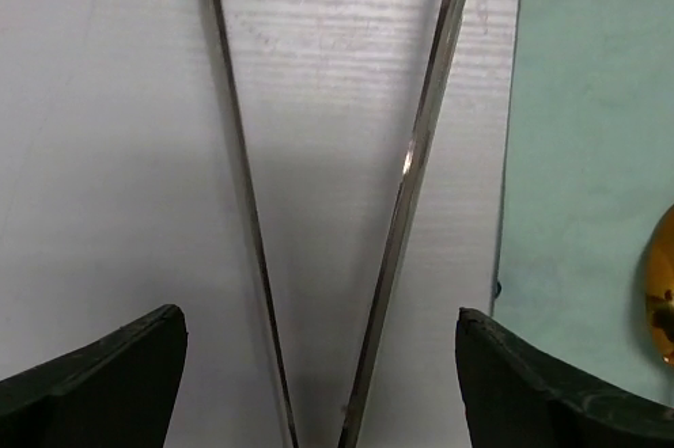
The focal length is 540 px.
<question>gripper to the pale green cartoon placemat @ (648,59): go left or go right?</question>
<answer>right</answer>
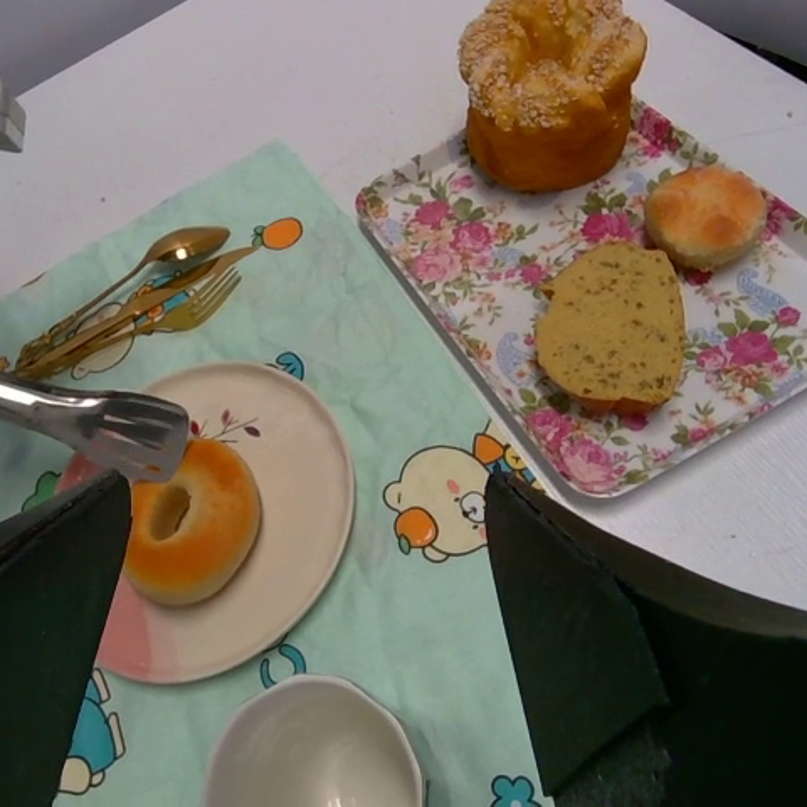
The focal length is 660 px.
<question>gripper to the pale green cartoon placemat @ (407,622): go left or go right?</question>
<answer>right</answer>
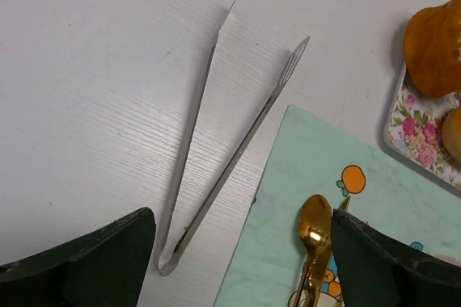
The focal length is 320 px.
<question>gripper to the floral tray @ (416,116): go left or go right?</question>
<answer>right</answer>
